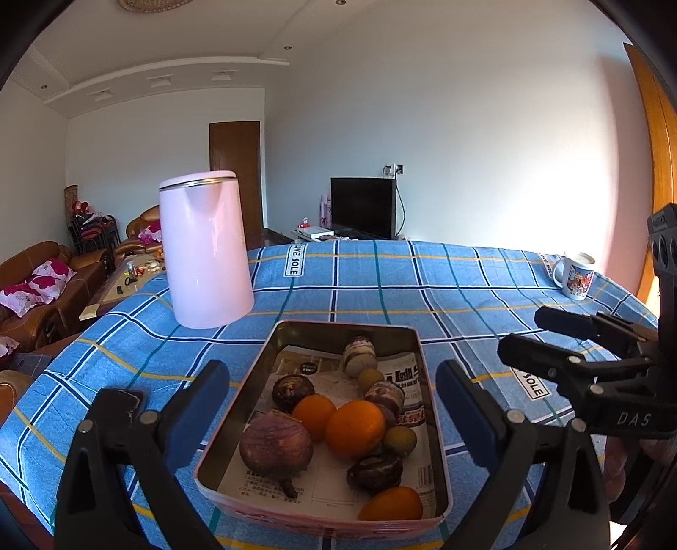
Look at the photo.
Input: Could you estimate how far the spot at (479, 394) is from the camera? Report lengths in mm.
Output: 78
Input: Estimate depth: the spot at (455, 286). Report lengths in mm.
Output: 457
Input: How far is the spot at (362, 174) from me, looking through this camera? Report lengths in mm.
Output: 2076
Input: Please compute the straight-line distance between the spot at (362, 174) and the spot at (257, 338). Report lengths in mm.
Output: 2079
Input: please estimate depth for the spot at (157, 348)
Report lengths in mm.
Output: 287
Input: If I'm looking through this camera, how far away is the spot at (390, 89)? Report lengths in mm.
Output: 1501
